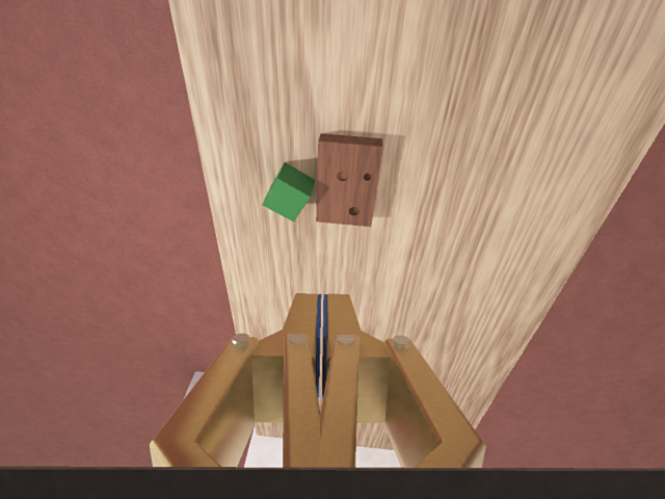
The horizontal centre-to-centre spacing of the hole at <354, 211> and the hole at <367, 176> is 50 mm.
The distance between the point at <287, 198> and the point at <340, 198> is 65 mm.
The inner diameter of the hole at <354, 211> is 13 mm.
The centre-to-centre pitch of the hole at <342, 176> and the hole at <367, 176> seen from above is 29 mm.
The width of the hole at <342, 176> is 13 mm.
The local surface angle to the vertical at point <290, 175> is 0°.
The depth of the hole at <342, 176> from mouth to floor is 4 mm.
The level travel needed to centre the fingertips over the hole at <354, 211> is 138 mm.
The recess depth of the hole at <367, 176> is 5 mm.
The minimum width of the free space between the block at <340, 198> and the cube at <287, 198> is 5 mm.
